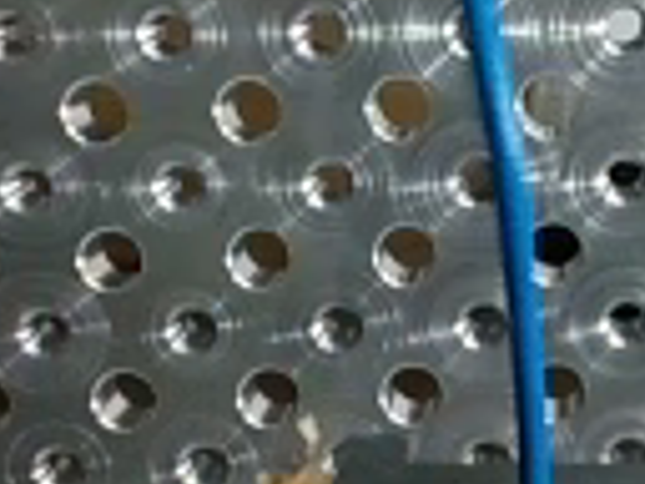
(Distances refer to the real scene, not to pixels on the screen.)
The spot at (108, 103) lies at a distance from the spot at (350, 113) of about 3 cm.
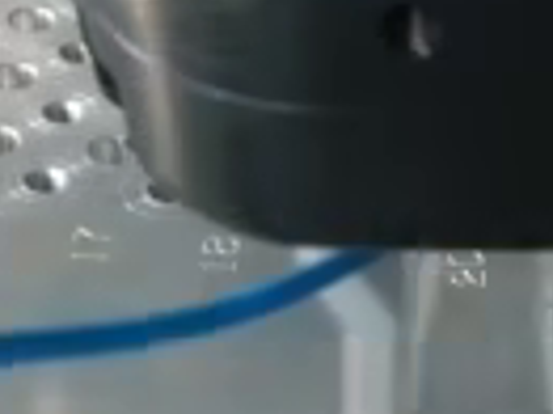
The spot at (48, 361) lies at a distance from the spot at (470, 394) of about 6 cm.
